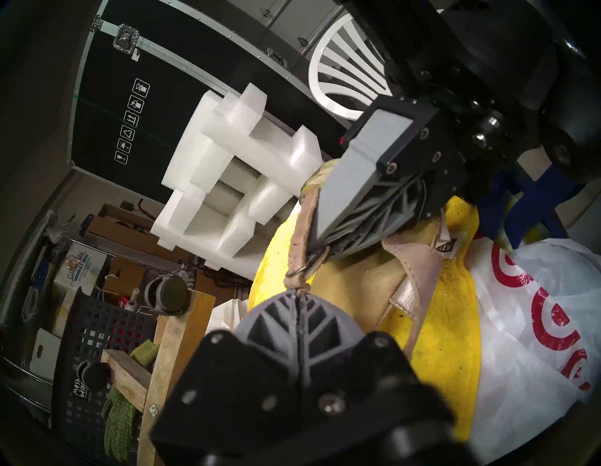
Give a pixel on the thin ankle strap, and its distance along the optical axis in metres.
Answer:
(300,241), 0.117 metres

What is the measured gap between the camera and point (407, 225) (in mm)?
129

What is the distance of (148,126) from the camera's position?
38.43 inches

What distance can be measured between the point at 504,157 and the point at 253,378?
5.31 inches

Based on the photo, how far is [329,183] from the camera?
11.7cm

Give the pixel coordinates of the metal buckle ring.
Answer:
[293,273]

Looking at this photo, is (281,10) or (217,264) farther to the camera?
(281,10)

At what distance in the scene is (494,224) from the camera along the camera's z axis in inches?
6.07

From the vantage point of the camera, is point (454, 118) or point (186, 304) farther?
point (186, 304)

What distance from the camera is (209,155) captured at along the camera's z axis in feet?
2.522

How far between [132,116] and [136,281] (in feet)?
4.699

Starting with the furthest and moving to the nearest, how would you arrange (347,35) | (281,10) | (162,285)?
(281,10) → (347,35) → (162,285)

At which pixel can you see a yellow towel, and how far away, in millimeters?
(436, 312), 155 millimeters

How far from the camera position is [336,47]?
95.9 cm

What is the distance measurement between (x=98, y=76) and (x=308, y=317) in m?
1.309

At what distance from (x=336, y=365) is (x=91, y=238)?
294.0 cm

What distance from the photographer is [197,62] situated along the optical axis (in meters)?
0.801

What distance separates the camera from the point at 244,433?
4.5 cm

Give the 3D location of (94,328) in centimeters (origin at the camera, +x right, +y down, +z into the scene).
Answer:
(-51.9, 24.7, 47.8)

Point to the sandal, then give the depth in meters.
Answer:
(367,285), 0.142 meters

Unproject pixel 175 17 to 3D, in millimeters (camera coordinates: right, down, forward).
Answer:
(-458, -784, 660)
